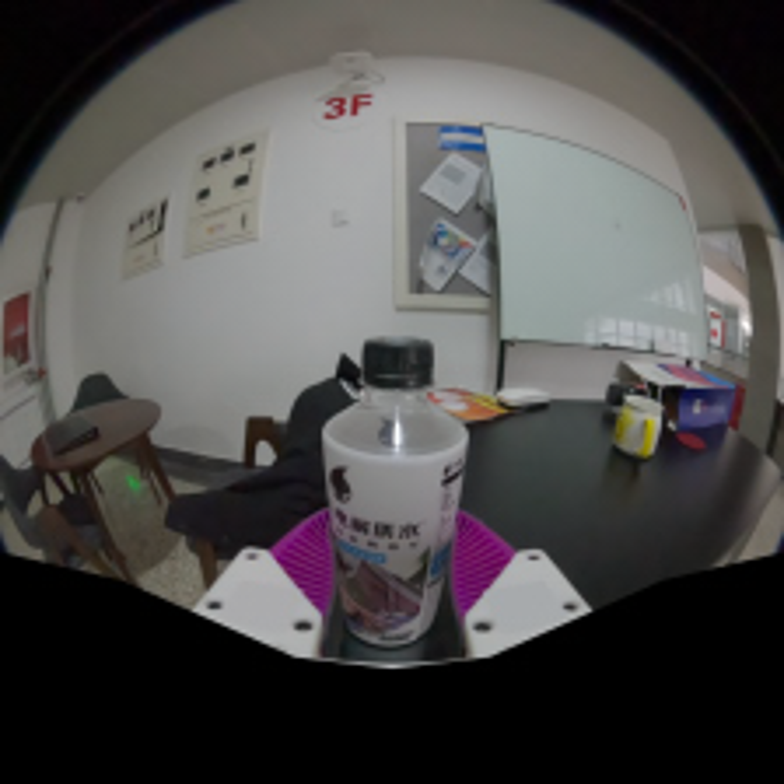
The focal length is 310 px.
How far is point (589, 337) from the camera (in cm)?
90.3
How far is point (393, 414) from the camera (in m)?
0.109
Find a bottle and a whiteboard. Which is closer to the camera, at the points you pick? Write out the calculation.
Bottle: at (393, 460), depth ~ 9.6 cm
Whiteboard: at (596, 250), depth ~ 84.4 cm
Depths: 9.6 < 84.4
Closer: bottle
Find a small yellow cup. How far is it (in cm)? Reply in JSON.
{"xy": [638, 428], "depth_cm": 35.3}
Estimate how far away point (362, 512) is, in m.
0.104
